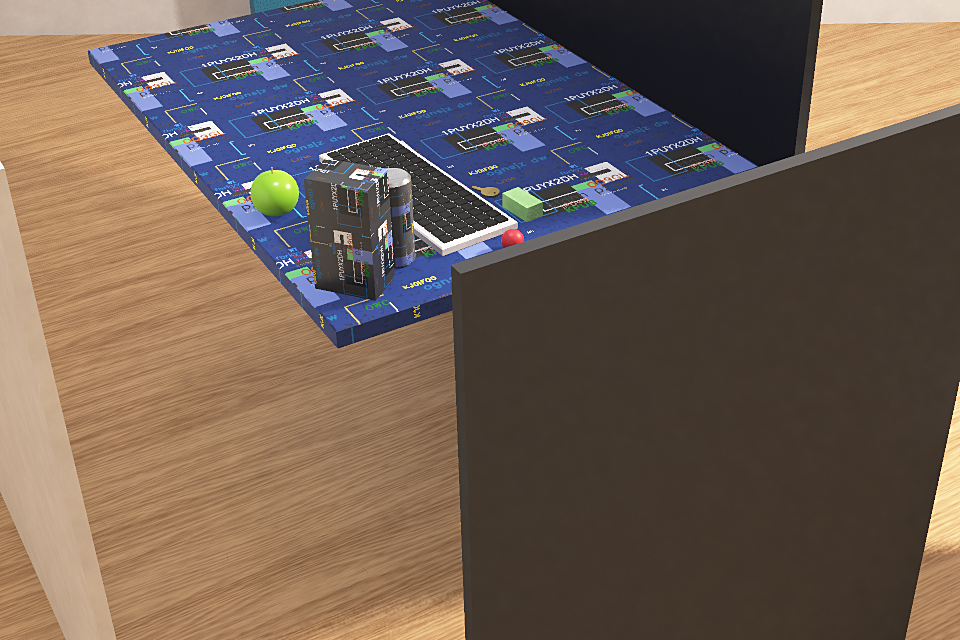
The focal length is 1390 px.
whats closer to the camera the spot at x=433, y=152 or the box near x=350, y=228
Answer:
the box near x=350, y=228
whats closer to the camera the spot at x=361, y=427 or the ball near x=511, y=238
Answer:
the ball near x=511, y=238
whats closer to the camera the keyboard near x=434, y=196 or the spot at x=83, y=555
Answer:
the spot at x=83, y=555
whats closer to the camera the spot at x=56, y=138 or the spot at x=355, y=158
Answer:
the spot at x=355, y=158
distance camera the block near x=522, y=204
Answer:
2.0 metres
Give the depth of the spot at x=445, y=118 relative to the camera.
Answer:
2.3 metres
What's the distance between the box near x=350, y=228 and the block near x=522, y=204?
Answer:
0.3 metres
For the log: distance between the keyboard near x=434, y=196 and the ball near x=511, y=238?
Answer:
0.2 metres
